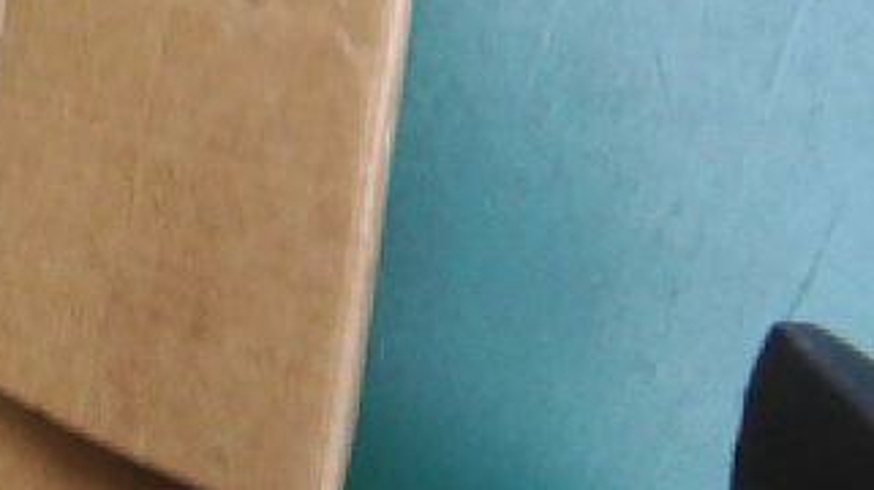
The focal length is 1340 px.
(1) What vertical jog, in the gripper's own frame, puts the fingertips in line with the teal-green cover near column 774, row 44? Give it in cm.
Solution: down 2.6cm
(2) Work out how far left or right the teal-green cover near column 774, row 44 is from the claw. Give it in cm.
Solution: right 10.8cm
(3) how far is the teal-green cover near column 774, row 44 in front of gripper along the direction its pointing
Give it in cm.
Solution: 16.8cm
